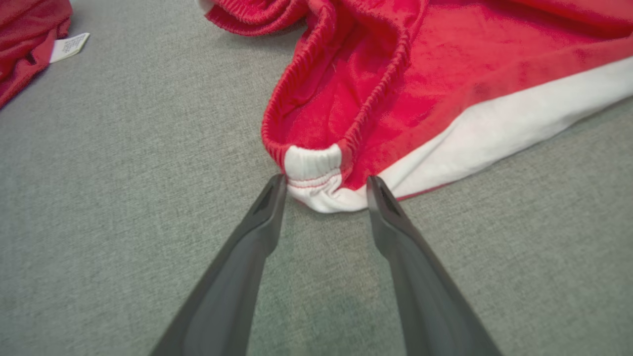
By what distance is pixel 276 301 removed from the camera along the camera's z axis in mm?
102

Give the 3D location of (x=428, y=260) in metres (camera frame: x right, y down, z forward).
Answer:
(0.031, 0.025, 0.067)

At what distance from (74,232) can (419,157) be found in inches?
7.00

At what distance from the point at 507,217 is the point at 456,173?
3.0cm

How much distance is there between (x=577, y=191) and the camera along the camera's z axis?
108 millimetres

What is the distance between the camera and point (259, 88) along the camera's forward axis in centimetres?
14.5

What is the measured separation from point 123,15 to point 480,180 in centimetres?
30.3

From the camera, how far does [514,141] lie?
0.111 meters

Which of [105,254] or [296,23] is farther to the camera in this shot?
[296,23]

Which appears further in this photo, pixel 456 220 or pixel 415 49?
pixel 415 49

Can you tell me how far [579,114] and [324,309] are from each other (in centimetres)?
14.9

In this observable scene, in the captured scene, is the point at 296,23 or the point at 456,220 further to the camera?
the point at 296,23

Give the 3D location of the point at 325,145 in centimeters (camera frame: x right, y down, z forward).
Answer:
(0.5, -1.3, 12.4)

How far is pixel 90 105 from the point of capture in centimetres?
15.7

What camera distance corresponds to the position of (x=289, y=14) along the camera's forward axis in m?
0.134

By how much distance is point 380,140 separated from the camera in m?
0.120

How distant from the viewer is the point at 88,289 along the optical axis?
0.109m
